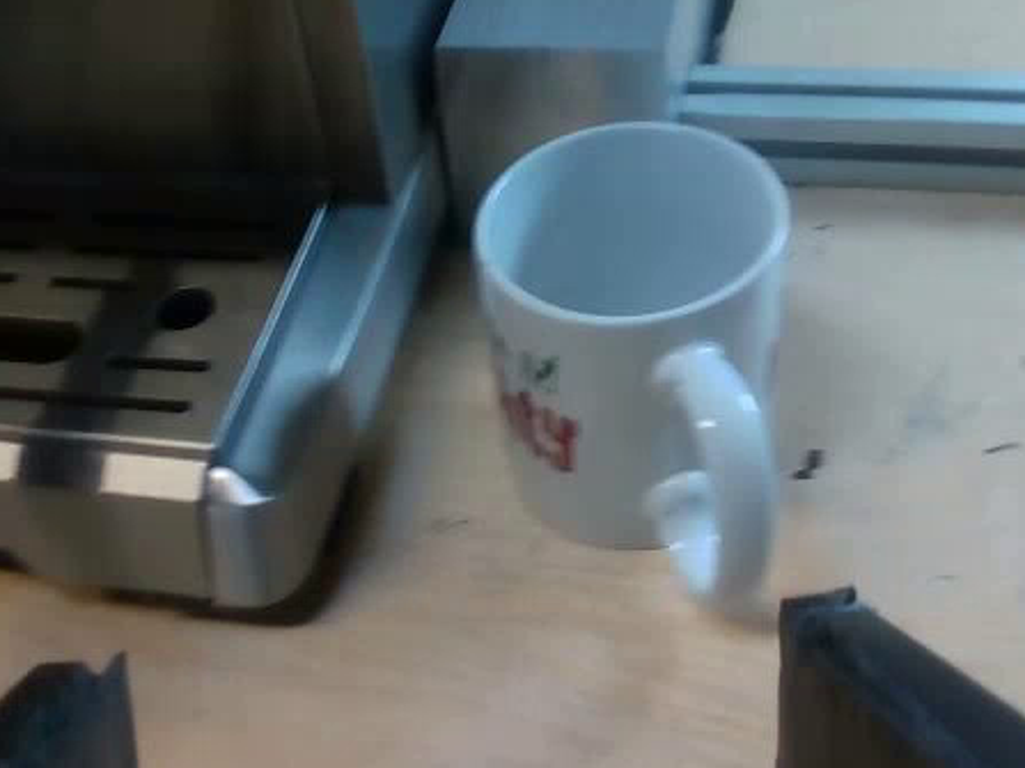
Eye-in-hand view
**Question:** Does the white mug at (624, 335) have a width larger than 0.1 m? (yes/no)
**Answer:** No.

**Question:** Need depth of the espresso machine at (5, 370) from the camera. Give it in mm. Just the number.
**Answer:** 419

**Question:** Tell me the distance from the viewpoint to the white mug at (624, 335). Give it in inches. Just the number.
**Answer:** 13.6

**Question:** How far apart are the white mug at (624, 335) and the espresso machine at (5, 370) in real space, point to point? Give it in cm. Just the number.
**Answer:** 18.9

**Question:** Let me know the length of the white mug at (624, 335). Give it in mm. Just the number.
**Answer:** 122

